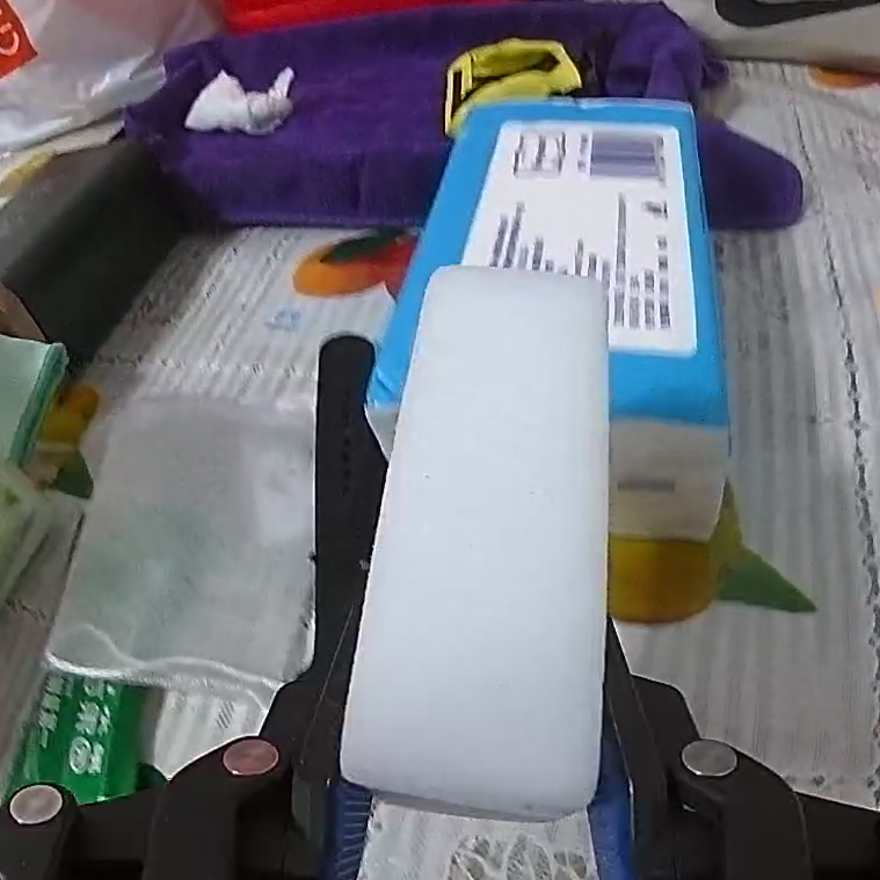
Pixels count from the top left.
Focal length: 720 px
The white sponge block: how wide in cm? around 2.9 centimetres
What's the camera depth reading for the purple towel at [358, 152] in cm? around 29.3 centimetres
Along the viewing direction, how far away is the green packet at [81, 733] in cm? around 17.4 centimetres
